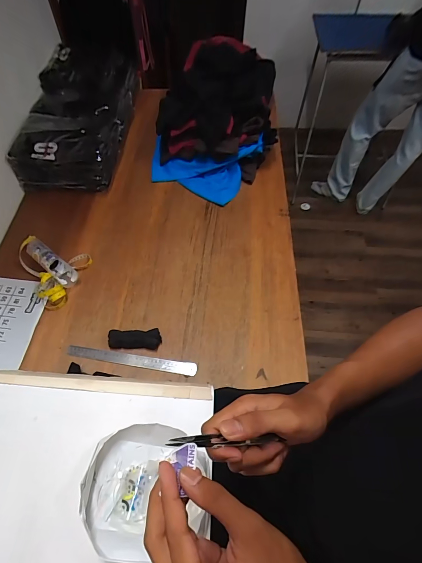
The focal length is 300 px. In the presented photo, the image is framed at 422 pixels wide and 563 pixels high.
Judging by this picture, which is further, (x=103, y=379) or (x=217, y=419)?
(x=103, y=379)

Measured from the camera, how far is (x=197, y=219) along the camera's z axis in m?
1.03

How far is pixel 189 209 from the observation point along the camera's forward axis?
3.455 ft

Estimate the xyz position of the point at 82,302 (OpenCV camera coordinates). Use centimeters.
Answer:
(-35.7, 6.2, 81.1)

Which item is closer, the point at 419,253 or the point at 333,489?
the point at 333,489

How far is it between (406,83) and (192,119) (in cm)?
140.4

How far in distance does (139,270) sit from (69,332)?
0.868 feet

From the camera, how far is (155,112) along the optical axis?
1.23 metres

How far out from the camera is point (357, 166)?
2199 mm

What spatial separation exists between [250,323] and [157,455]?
44.0cm

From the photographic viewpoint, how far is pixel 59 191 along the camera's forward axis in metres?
1.08

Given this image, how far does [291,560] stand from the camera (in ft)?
0.62

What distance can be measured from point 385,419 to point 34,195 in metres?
1.20

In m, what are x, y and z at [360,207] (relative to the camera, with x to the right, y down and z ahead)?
(1.012, -0.476, 2.282)

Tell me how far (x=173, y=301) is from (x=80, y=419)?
1.351 ft

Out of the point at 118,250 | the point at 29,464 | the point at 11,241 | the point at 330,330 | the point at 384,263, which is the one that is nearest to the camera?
the point at 29,464

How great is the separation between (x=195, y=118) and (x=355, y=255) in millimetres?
1448

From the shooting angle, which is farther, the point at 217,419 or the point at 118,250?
the point at 118,250

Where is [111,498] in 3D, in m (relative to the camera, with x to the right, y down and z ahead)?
(-0.150, 0.327, 0.402)

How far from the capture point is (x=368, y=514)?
1.103ft

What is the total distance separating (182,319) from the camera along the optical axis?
791mm

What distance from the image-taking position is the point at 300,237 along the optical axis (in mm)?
2116

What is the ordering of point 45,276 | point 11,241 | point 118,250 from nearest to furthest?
point 45,276
point 118,250
point 11,241
